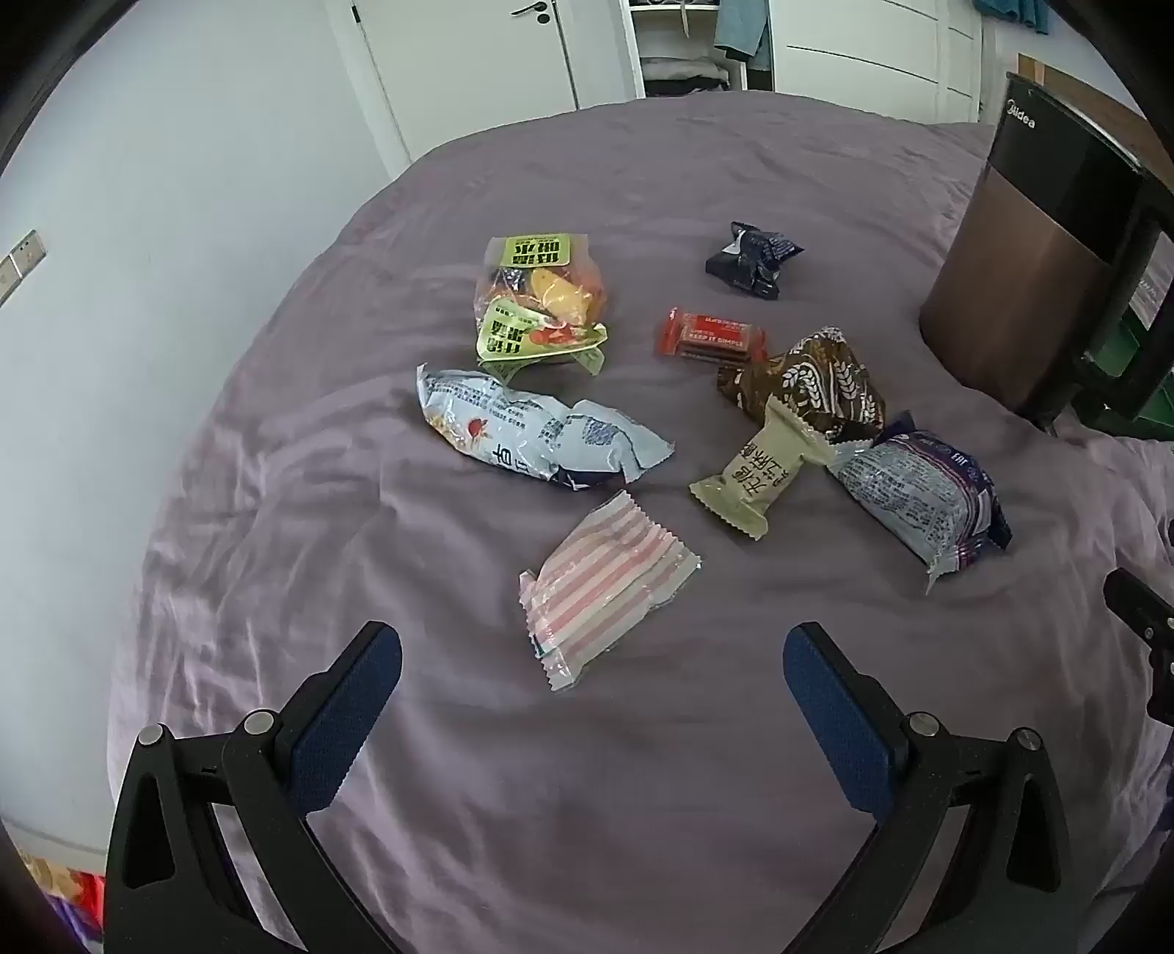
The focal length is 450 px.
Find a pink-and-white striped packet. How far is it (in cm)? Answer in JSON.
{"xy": [602, 587], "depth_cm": 17.2}
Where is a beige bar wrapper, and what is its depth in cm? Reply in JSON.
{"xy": [763, 470], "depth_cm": 18.0}
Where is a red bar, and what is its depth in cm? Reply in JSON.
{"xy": [712, 338], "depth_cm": 24.0}
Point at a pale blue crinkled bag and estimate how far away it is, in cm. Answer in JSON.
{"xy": [529, 434], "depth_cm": 20.5}
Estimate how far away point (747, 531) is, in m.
0.18
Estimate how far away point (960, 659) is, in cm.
13.3
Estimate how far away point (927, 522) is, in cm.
15.2
